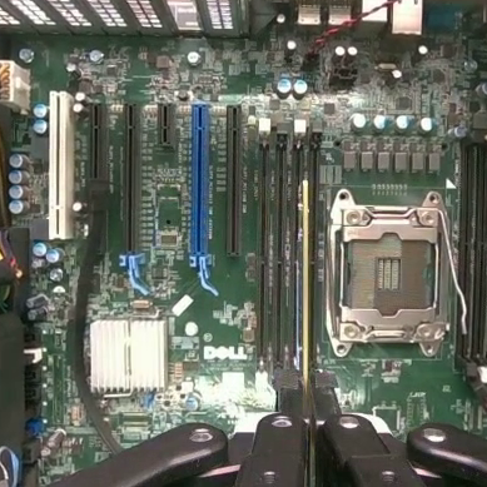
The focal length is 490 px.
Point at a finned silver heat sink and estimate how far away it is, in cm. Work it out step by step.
Pixel: (128, 353)
Opposite edges: (90, 356), (167, 356)
Size in pixels = 167 - 90 = 77 px
Actual size ≈ 4.6 cm
Depth = focal length * actual size / size in pixels = 490 * 4.6 / 77 = 29.3 cm
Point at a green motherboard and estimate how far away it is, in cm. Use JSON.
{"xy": [244, 342], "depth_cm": 30.6}
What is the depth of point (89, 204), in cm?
27.4
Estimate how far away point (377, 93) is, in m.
0.30
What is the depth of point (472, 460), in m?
0.09
